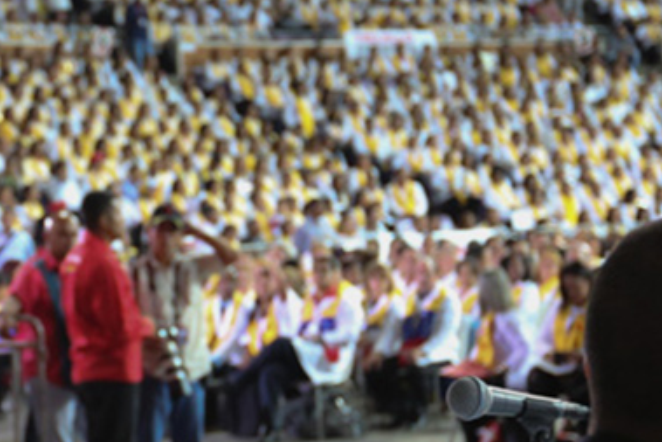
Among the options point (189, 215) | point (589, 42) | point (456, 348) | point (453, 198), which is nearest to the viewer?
point (456, 348)

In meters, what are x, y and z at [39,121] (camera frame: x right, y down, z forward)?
(-3.23, -1.10, 17.89)

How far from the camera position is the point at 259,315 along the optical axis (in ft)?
38.7

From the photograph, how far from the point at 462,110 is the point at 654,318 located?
20.0 m

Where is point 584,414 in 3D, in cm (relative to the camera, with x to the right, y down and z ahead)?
(36, 27, 230)

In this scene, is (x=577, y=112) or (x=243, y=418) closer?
(x=243, y=418)

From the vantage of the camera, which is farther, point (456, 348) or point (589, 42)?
point (589, 42)

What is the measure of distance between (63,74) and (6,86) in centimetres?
74

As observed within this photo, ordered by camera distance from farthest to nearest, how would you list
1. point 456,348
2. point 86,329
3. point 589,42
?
1. point 589,42
2. point 456,348
3. point 86,329

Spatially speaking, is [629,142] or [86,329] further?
[629,142]

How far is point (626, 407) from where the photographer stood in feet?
5.27

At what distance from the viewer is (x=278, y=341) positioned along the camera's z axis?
11.3m

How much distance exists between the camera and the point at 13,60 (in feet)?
64.5

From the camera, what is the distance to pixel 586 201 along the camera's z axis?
19.4 meters

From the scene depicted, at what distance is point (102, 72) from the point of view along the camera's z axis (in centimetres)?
2001

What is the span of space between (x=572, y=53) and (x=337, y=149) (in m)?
5.11

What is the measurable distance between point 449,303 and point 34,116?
7.78 m

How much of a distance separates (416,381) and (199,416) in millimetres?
3066

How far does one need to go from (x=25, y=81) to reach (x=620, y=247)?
17899 millimetres

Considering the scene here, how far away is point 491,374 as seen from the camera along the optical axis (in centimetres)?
953

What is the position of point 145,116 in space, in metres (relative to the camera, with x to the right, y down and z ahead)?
(-2.21, -1.25, 19.33)

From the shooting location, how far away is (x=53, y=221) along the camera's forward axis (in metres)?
8.06

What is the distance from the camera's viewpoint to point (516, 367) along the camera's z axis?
960 cm
